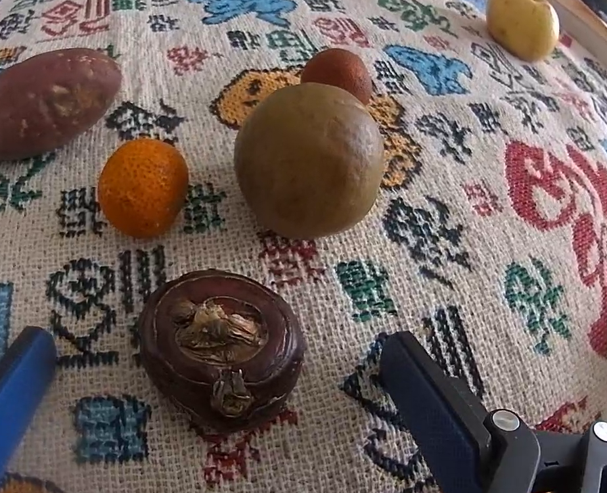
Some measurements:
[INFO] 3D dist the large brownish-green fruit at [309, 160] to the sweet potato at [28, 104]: 10 centimeters
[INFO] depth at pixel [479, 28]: 29 centimeters
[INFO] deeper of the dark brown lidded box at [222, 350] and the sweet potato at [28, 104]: the sweet potato
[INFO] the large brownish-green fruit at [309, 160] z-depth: 11 centimeters
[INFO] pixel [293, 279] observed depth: 13 centimeters
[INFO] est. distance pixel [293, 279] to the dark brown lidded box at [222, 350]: 4 centimeters
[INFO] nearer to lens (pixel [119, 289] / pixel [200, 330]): pixel [200, 330]
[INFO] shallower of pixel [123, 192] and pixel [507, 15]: pixel [123, 192]
